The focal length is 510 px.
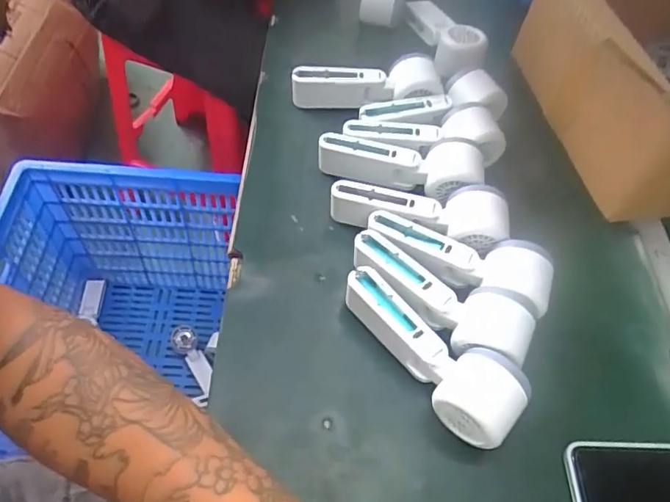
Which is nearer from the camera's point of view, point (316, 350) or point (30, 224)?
point (316, 350)

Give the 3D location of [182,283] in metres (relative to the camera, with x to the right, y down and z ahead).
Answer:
(-0.370, 0.079, 1.250)

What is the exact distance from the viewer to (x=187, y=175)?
944mm

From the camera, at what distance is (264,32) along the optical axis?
0.77 m

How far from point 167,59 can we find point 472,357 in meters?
0.81

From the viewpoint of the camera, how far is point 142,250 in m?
1.15

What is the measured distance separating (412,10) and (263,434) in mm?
596

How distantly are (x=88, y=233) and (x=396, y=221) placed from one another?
850 millimetres

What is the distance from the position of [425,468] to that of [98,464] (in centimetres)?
22.7

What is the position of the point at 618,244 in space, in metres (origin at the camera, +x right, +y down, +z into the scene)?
(0.287, -0.007, 0.521)

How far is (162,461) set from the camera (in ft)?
0.94

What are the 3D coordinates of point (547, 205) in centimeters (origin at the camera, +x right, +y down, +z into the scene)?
(24.3, -5.2, 58.8)

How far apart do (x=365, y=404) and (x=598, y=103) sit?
363 millimetres

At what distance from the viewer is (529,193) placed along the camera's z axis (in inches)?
23.62

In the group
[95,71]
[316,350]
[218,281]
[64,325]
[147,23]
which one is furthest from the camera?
[95,71]

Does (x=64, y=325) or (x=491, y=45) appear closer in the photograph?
(x=64, y=325)

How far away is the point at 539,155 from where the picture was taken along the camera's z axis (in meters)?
0.59

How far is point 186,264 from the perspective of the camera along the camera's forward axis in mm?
1189

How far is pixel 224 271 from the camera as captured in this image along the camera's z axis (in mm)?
1209

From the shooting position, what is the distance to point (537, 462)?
0.39 m

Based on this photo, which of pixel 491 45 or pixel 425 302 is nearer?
pixel 425 302

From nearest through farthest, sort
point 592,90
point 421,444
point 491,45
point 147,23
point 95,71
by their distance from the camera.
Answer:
1. point 421,444
2. point 592,90
3. point 491,45
4. point 147,23
5. point 95,71

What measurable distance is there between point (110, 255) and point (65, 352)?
0.91m
